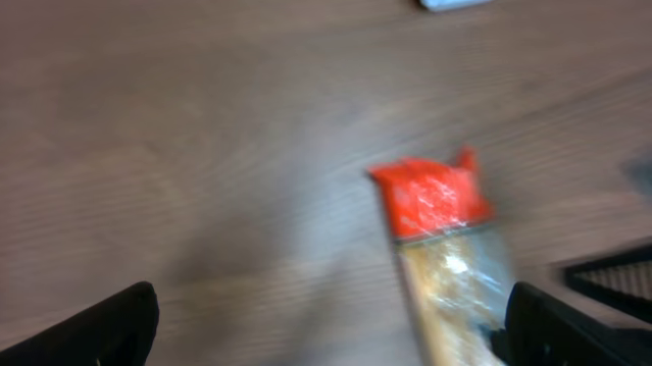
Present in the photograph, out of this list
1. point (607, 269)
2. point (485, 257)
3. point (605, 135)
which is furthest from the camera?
point (605, 135)

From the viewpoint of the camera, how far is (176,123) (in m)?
0.291

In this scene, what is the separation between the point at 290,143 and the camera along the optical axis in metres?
0.296

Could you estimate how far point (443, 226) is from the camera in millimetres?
260

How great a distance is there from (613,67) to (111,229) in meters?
0.502

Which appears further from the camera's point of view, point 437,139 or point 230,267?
point 437,139

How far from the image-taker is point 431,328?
260mm

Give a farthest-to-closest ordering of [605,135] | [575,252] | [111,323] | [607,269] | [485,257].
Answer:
[605,135] → [575,252] → [485,257] → [607,269] → [111,323]

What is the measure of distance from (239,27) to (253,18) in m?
0.016

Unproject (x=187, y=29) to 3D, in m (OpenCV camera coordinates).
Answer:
(-0.130, -0.144, 0.307)

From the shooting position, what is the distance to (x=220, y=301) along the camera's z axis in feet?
0.881

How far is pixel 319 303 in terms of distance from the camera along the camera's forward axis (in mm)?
275

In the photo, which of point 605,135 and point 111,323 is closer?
point 111,323

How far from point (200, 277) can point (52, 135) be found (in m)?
0.177

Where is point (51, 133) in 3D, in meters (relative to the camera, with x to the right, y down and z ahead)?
(-0.235, -0.043, 0.281)

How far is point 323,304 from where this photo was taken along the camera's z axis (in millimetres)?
275

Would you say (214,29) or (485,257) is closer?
(485,257)

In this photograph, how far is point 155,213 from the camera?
0.276 m

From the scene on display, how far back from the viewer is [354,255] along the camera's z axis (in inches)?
11.17

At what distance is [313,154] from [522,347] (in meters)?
0.231

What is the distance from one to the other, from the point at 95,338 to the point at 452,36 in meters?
0.361

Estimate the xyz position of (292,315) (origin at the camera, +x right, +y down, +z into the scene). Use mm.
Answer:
(-28, 109, 271)

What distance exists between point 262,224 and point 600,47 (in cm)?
38.6
